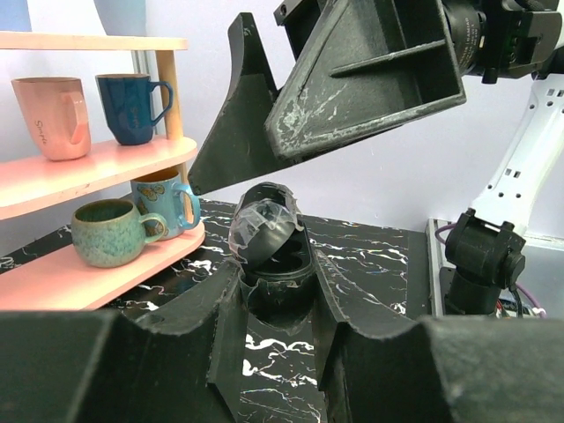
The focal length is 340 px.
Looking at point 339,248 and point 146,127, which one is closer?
point 146,127

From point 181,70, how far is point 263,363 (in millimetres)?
697

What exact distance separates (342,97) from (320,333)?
0.259 ft

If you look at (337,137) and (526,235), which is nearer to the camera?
(337,137)

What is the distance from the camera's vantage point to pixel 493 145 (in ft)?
2.265

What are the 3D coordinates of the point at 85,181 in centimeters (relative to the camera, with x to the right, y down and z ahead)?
(-25.1, -4.2, 43.3)

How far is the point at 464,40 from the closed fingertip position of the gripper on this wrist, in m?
0.183

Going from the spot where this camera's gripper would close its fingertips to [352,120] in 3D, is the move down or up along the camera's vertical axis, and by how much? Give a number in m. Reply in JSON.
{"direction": "up", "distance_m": 0.053}

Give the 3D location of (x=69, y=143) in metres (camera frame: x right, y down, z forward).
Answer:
(-0.308, -0.103, 0.489)

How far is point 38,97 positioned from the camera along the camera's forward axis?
0.450m

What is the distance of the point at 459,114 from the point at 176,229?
0.598m

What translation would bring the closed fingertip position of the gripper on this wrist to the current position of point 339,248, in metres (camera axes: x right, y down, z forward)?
(0.111, 0.047, 0.518)

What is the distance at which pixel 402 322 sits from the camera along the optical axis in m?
0.073

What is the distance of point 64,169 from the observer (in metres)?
0.472

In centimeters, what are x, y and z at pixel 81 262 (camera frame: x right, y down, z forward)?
(-33.1, 7.8, 56.0)

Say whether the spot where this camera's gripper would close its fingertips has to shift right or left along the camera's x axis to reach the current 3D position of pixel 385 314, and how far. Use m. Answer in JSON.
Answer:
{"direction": "right", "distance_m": 0.026}

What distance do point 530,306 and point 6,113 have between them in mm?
914

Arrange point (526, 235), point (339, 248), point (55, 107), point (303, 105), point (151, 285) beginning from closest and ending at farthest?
point (303, 105), point (55, 107), point (151, 285), point (339, 248), point (526, 235)

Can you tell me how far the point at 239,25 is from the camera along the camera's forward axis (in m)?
0.210

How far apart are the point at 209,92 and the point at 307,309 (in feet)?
2.622

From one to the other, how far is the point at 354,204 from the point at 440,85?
27.44 inches

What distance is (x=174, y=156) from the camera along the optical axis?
0.545 metres

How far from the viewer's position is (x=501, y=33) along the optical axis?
0.753 feet

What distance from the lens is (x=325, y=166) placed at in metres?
0.806

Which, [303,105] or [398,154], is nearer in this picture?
[303,105]

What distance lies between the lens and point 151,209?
588 millimetres

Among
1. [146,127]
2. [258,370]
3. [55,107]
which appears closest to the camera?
[258,370]
